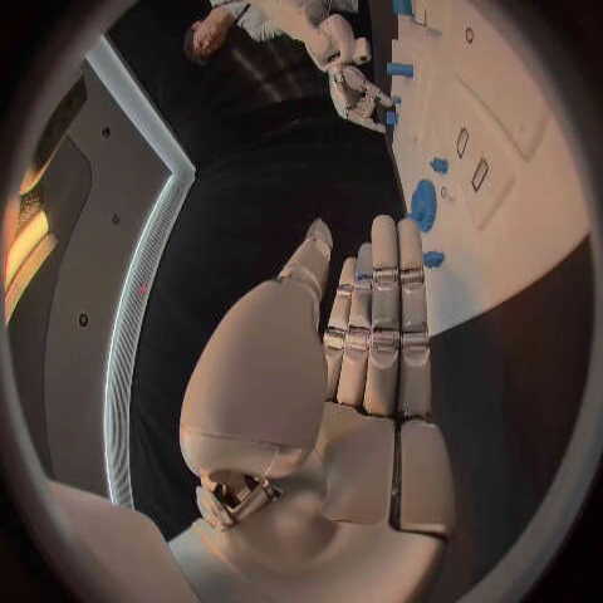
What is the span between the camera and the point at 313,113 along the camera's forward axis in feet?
3.534

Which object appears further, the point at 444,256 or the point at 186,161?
the point at 186,161

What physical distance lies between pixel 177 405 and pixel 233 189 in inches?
45.38

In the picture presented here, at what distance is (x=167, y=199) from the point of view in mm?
1057

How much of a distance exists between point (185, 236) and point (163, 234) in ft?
0.810

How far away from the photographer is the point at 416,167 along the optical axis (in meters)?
0.224

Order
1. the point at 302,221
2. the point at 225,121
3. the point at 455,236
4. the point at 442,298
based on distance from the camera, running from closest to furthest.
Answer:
the point at 455,236
the point at 442,298
the point at 302,221
the point at 225,121

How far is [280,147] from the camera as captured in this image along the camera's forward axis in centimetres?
111.0

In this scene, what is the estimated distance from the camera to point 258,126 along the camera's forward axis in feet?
3.711

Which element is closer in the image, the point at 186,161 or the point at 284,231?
the point at 284,231

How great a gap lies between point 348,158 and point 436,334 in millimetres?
1072

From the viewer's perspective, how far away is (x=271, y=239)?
2.745 ft

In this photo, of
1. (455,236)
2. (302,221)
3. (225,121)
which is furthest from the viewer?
(225,121)

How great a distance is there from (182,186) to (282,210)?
110.2cm

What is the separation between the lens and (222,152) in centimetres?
124.7

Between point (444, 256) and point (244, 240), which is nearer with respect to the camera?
point (444, 256)

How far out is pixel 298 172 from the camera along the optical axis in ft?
3.178

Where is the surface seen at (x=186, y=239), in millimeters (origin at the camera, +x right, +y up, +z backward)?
(-834, 336, -991)

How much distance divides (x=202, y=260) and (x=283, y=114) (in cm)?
113.5

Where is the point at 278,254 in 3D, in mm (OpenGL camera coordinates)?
(-130, 172, -799)

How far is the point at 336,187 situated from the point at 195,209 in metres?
1.051

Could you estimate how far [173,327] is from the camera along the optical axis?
2.605 ft

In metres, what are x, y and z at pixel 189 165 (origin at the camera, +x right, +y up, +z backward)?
(-1.128, 1.039, -1.218)
